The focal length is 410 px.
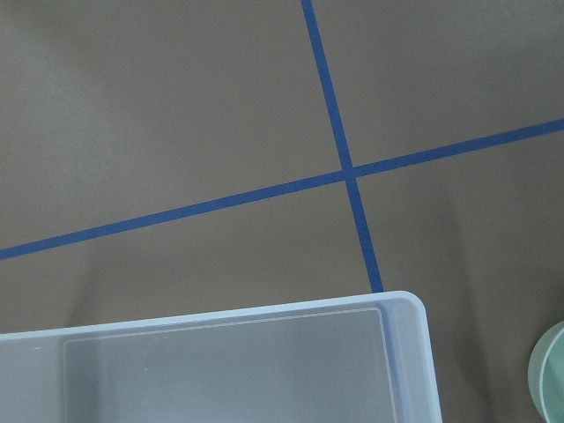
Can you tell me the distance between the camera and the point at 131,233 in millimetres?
391

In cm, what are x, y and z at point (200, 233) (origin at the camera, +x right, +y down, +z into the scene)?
(-7.7, 1.8, 38.3)

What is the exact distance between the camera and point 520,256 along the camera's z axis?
34.7 cm

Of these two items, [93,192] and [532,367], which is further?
[93,192]

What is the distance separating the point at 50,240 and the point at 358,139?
311 mm

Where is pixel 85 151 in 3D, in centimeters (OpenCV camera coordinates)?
(-19.7, -6.3, 41.1)

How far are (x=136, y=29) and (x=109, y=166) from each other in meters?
0.148

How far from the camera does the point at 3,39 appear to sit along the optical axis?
445mm

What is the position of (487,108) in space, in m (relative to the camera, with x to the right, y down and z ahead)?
(0.186, -0.095, 0.371)

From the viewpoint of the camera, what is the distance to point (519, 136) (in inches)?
14.33

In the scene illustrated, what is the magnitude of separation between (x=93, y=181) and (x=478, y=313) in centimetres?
37.4

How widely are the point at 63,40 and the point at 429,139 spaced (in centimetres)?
39.0

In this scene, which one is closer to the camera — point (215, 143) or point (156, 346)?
point (156, 346)

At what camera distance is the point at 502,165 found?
36.1cm

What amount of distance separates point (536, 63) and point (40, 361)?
0.534m

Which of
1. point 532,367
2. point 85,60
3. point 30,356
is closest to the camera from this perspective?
point 532,367

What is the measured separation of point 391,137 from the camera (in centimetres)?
37.7

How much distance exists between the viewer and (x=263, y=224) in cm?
37.7

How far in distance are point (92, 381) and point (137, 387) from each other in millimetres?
43

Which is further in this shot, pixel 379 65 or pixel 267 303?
pixel 379 65

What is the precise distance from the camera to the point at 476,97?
37.4 cm

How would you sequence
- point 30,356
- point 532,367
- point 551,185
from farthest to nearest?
point 30,356 > point 551,185 > point 532,367

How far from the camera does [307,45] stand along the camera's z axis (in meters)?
0.402
